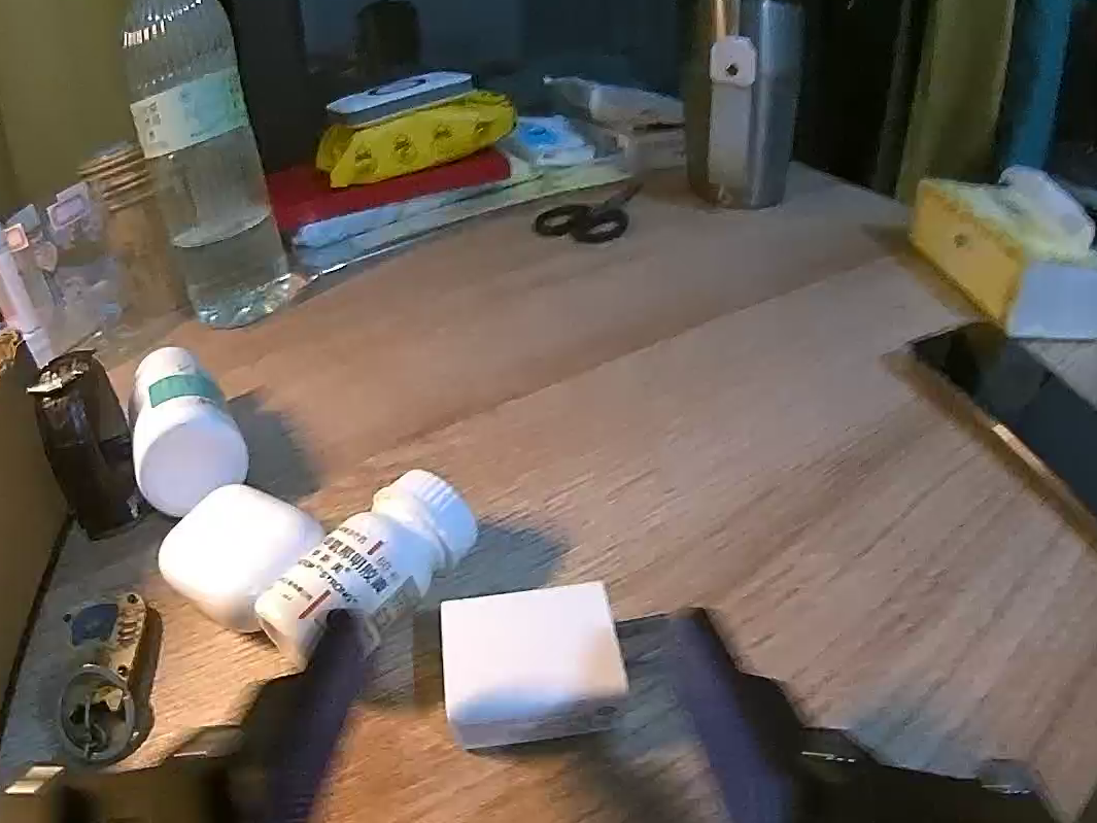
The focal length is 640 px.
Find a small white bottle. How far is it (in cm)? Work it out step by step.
Location: (382, 557)
Opposite edges: (333, 531), (406, 614)
Size in pixels = √((406 - 333)² + (614 - 531)²) = 111 px
True size ≈ 2.8 cm
Distance from the camera = focal length · true size / size in pixels = 640 · 2.8 / 111 = 16.1 cm
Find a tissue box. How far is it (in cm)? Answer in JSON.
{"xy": [1029, 292], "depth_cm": 23.5}
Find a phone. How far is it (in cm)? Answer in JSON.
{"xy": [1063, 436], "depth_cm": 18.5}
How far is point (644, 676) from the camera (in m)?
0.154
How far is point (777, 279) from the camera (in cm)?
31.1
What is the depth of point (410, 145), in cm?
38.1
